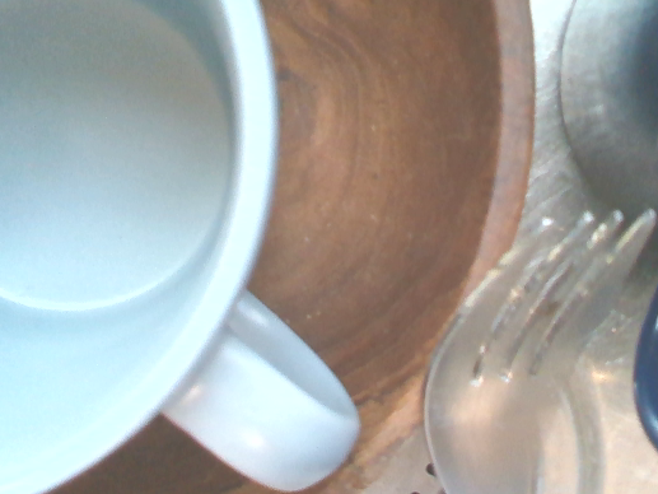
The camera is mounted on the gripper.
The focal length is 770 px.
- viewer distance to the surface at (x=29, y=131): 169mm
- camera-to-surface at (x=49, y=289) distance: 171mm
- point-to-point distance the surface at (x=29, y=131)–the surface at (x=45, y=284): 34mm
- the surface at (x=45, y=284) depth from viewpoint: 171mm
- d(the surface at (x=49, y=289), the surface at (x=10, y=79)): 47mm
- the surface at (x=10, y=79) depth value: 168mm
